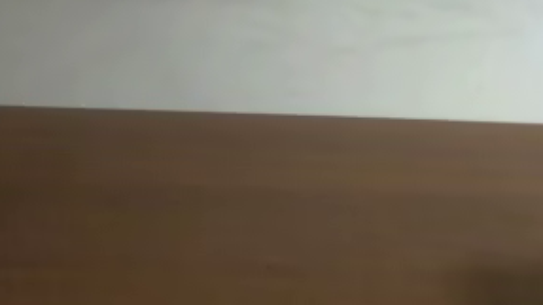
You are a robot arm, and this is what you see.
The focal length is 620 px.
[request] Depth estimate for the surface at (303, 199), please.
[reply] 47.5 centimeters
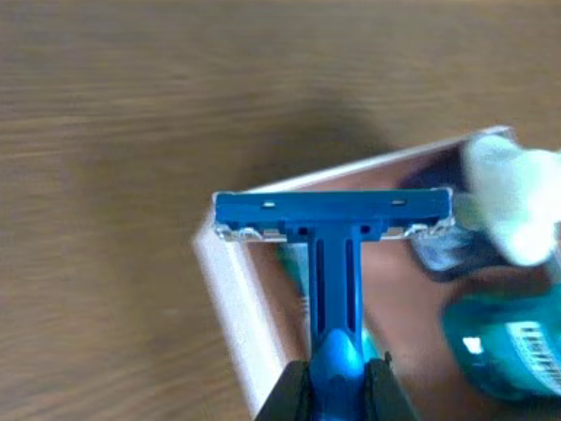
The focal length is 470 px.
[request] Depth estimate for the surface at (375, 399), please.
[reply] 7.3 centimeters
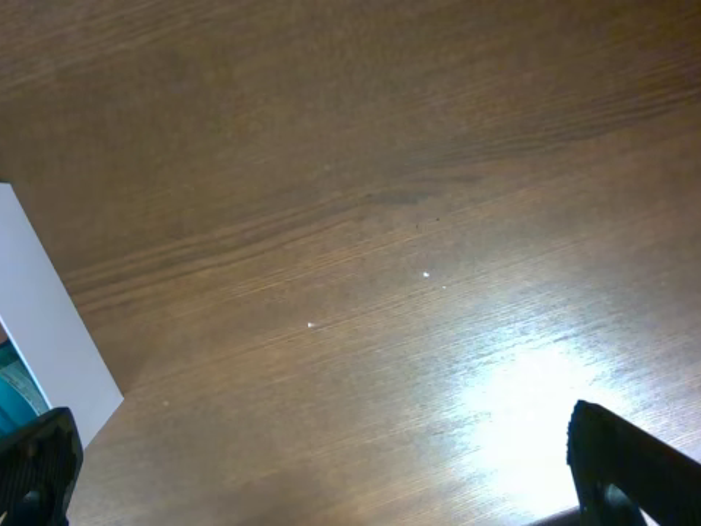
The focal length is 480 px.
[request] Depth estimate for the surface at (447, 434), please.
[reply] 41.1 centimeters
